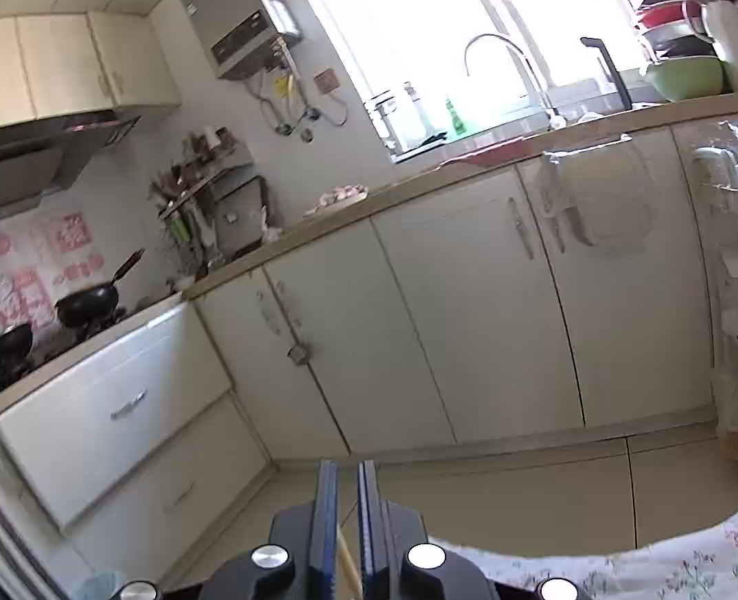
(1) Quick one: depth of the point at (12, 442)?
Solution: 0.70 meters
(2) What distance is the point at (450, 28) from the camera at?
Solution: 1.28 meters
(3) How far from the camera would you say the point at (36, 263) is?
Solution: 1.34 meters
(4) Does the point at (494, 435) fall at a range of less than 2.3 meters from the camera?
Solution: yes
